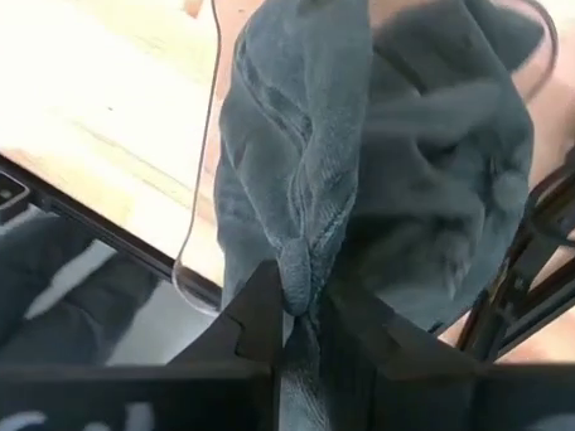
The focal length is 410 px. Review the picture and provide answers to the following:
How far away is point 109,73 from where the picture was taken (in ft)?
1.16

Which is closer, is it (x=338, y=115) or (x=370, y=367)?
(x=370, y=367)

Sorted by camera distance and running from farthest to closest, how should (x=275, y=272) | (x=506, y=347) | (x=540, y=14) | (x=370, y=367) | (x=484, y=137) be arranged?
(x=506, y=347) > (x=540, y=14) > (x=484, y=137) > (x=275, y=272) > (x=370, y=367)

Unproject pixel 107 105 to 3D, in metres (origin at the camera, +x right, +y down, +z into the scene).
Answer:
(-0.167, -0.102, 0.370)

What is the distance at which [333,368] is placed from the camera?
0.09 meters

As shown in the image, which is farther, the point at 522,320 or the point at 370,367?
the point at 522,320

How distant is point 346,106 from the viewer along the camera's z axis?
0.10 metres

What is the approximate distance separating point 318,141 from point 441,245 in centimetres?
11.7

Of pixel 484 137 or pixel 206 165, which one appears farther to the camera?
pixel 206 165

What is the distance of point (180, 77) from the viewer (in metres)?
0.34

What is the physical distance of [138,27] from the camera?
0.33 m

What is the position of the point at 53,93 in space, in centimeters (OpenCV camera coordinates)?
(-22.4, -11.6, 37.7)

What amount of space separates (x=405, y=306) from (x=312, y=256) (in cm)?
12.6

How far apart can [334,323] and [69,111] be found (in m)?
0.39

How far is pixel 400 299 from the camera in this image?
0.668 feet

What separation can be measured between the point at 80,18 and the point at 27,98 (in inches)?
4.28

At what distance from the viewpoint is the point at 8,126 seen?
0.41 m

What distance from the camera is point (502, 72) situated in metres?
0.16

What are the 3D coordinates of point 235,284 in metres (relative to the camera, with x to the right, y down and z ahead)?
(-0.020, 0.026, 0.154)

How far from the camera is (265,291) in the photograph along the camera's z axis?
82 mm

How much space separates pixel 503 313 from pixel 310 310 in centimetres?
28.1

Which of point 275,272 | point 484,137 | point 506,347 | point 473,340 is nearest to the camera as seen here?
point 275,272
